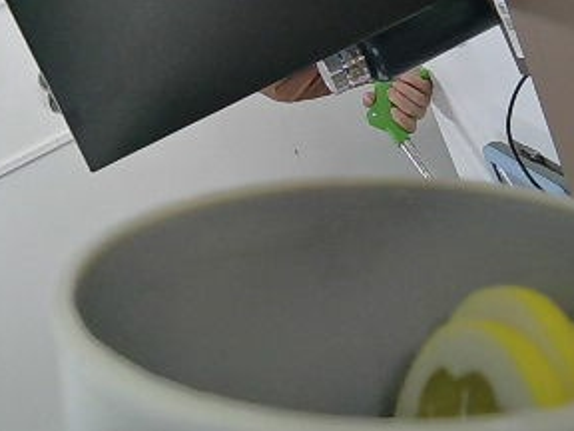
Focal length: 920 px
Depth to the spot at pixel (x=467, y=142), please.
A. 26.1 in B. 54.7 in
B.

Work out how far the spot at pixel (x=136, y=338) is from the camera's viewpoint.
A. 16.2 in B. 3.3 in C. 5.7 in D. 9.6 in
C.

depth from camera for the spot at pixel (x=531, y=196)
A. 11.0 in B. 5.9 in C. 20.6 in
B.

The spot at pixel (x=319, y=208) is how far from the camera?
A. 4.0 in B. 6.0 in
B.

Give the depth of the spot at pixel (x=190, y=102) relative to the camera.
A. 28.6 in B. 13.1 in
A.

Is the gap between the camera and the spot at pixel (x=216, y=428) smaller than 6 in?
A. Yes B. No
A.

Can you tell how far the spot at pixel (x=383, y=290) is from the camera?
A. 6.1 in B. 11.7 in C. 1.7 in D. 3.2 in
A.

